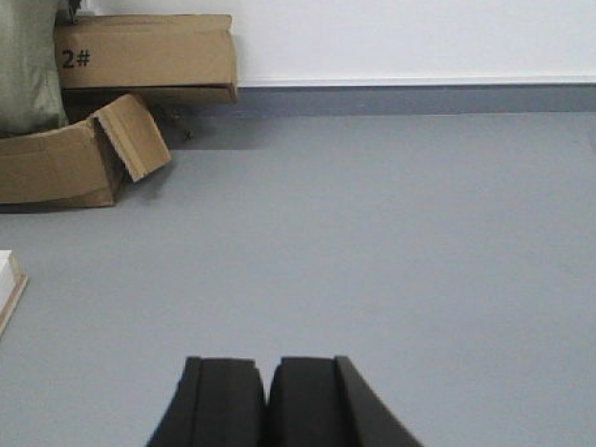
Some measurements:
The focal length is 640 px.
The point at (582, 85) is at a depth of 2.25 m.
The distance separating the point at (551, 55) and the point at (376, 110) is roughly 0.59 m.
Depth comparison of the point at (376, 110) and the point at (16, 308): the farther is the point at (376, 110).
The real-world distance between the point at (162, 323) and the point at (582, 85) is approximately 1.65 m.
